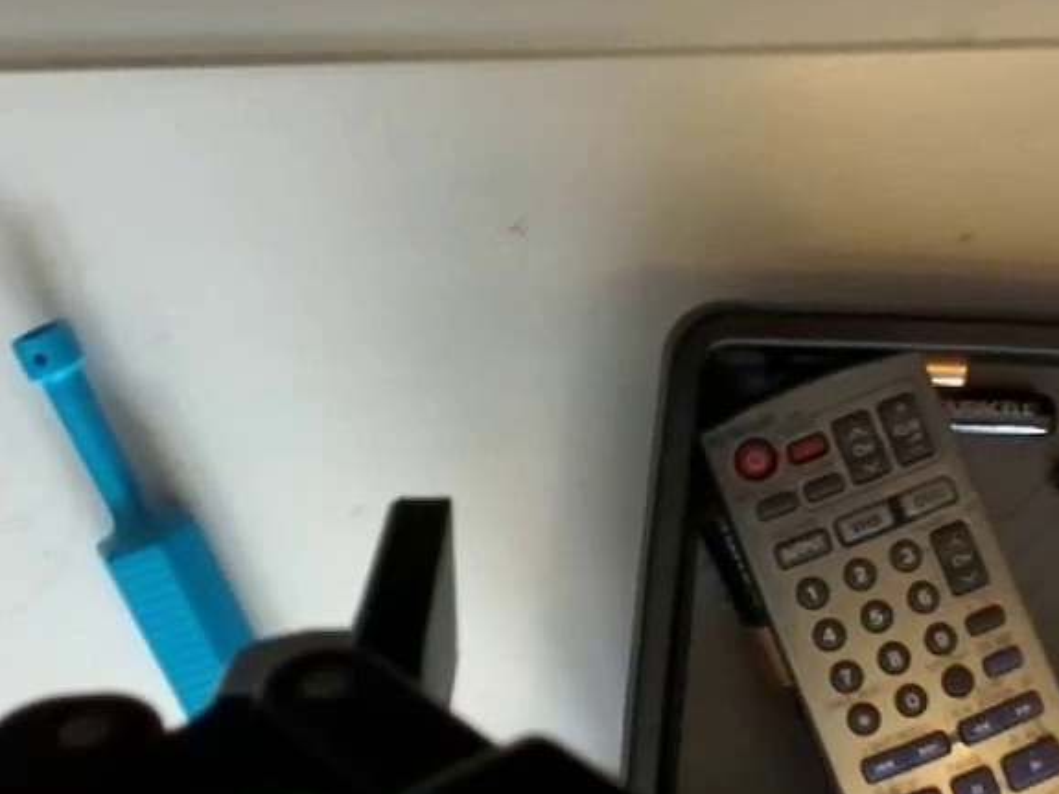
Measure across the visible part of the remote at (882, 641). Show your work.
Physical size ≈ 4.8 cm
Edges: (792, 680), (1013, 587)
Size in pixels = √((1013 − 792)² + (680 − 587)²) = 240 px
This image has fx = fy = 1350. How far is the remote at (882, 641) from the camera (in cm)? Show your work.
Depth = focal length × physical size / size in pixels = 1350 × 4.8 / 240 = 27.0 cm
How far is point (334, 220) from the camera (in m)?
0.290
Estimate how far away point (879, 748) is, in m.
0.259
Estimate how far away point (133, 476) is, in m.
0.306
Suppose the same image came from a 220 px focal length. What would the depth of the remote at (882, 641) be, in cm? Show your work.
Depth = focal length × physical size / size in pixels = 220 × 4.8 / 240 = 4.4 cm
